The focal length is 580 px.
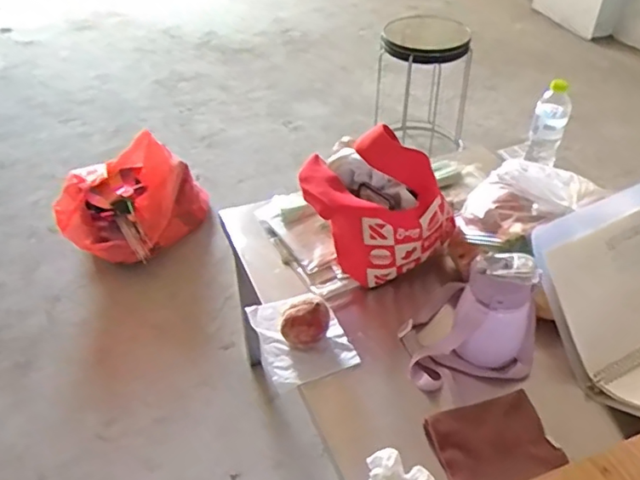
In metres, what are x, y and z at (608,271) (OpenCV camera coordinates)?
(0.455, 0.050, 0.916)

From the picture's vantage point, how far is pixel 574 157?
6.950 ft

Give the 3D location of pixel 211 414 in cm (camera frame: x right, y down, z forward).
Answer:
(-27.3, 43.8, 146.4)

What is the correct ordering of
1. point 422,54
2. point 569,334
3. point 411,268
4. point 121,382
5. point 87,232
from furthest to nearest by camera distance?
1. point 87,232
2. point 422,54
3. point 121,382
4. point 411,268
5. point 569,334

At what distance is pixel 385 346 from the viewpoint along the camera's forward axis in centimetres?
98.6

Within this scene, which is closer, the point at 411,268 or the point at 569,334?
the point at 569,334

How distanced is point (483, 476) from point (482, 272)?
0.270 metres

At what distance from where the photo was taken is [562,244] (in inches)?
34.95

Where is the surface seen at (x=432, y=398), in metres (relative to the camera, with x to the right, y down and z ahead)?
(0.165, 0.233, 0.853)

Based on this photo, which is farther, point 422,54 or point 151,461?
point 422,54

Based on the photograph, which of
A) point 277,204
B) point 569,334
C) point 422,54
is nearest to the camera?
point 569,334

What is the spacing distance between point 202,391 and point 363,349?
72.2 cm

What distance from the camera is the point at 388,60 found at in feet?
7.239

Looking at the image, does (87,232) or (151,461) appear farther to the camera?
(87,232)

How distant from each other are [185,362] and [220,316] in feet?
0.558

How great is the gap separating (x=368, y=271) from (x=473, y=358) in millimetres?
229

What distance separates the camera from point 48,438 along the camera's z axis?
1345mm

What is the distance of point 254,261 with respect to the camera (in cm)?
117.1

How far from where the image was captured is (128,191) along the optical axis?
7.047 ft

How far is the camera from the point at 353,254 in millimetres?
1024

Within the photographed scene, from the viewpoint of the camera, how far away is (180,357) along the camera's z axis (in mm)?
1654

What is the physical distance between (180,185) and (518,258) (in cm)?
143.7

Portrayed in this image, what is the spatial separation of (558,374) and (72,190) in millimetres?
1700
